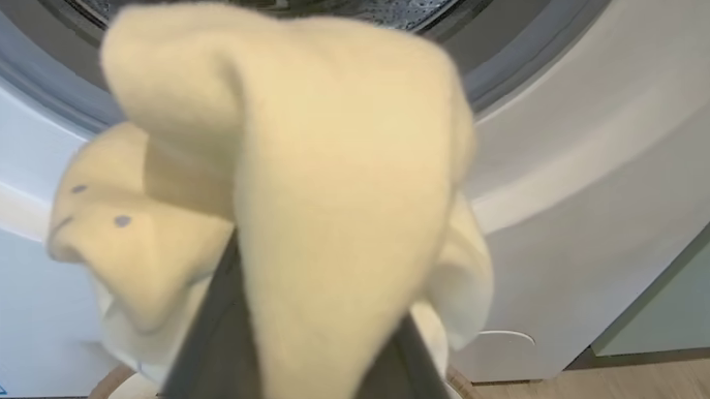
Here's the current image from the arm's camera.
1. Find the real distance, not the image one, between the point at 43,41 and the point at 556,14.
In the real scene, the point at 43,41 and the point at 556,14 are separated by 23.8 centimeters, point to point.
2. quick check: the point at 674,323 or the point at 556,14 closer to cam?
Of the point at 556,14 and the point at 674,323, the one nearer the lens is the point at 556,14.
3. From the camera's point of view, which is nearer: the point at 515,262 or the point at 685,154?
In the comparison between the point at 515,262 and the point at 685,154, the closer to the camera is the point at 685,154.
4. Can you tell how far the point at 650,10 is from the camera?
Seen from the camera, the point at 650,10 lies at a depth of 23.9 centimeters.
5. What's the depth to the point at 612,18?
From the viewpoint of this photo, the point at 612,18 is 24.0 centimeters away.
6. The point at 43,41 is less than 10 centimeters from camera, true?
no
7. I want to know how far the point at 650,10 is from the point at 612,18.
Measured in 3D, the distance from the point at 650,10 to the point at 612,18 is 1.8 centimeters.
